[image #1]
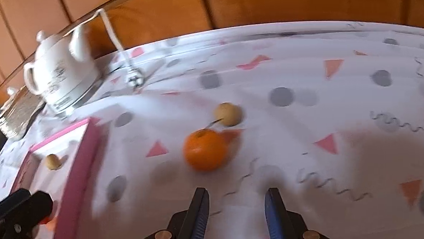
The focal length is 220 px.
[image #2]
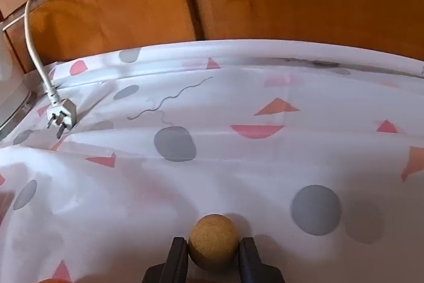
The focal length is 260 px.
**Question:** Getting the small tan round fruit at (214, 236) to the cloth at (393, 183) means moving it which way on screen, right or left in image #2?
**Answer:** right

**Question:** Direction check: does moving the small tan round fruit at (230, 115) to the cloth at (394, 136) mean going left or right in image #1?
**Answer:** right

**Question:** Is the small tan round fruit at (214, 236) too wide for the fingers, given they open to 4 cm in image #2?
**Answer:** Nope.

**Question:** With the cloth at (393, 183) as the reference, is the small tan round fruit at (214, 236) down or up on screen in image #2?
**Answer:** down

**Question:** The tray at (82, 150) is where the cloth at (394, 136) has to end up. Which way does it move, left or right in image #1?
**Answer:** left

